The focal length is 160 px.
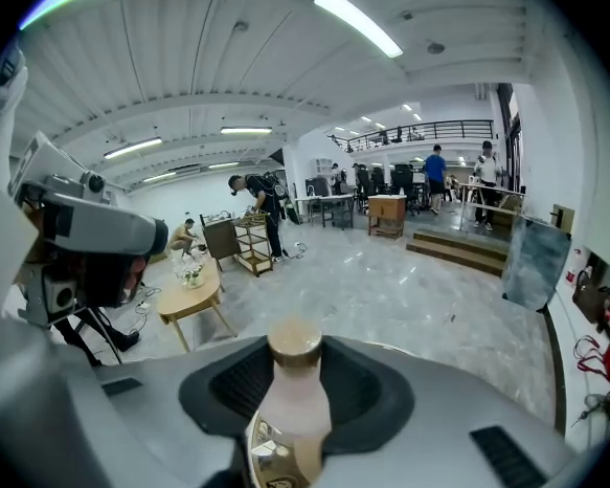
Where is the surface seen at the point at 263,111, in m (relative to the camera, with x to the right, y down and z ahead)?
(-0.859, -2.821, 2.802)

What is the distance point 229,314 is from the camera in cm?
133.4

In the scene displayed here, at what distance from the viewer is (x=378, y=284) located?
5.028 ft

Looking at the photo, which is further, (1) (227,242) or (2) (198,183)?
(2) (198,183)

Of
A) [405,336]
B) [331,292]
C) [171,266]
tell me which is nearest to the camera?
[405,336]

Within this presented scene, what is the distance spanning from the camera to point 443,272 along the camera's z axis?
1.508 meters

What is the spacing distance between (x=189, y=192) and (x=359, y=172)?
5.179 m

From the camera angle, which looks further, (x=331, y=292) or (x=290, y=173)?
(x=290, y=173)

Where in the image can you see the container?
(298,386)

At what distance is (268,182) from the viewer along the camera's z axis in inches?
79.17

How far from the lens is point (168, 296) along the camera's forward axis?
921 millimetres

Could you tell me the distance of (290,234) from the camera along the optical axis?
3.763 m

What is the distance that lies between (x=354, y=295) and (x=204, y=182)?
18.479 ft

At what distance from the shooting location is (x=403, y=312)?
1.115 metres

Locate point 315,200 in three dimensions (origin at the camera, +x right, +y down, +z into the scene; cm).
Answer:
(28.6, -118.7, 427.5)

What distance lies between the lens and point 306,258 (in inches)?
93.05

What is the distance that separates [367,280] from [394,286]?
0.294 m

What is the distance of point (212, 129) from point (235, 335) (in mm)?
4238
